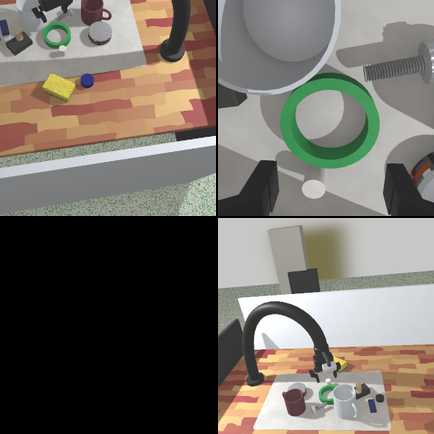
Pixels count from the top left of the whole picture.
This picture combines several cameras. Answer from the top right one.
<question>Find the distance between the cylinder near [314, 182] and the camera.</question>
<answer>Roughly 23.9 centimetres.</answer>
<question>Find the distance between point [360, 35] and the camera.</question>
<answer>Roughly 21.6 centimetres.</answer>
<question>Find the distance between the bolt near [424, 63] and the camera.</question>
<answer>Roughly 19.6 centimetres.</answer>
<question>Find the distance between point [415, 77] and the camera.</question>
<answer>Roughly 22.7 centimetres.</answer>
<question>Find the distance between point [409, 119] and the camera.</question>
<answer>Roughly 24.4 centimetres.</answer>
